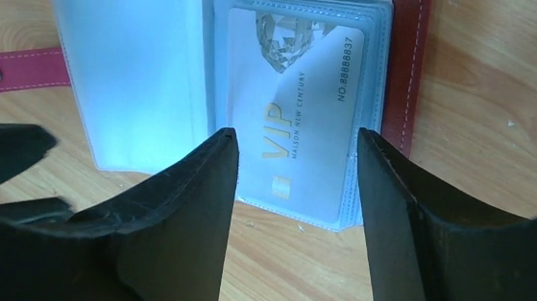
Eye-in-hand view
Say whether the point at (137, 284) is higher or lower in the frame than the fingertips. lower
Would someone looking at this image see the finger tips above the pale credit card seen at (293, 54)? no
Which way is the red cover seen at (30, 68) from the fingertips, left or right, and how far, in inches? 4.9 in left
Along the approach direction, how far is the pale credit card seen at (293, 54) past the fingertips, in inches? 1.0 in
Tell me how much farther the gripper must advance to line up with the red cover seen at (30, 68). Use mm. 54 mm
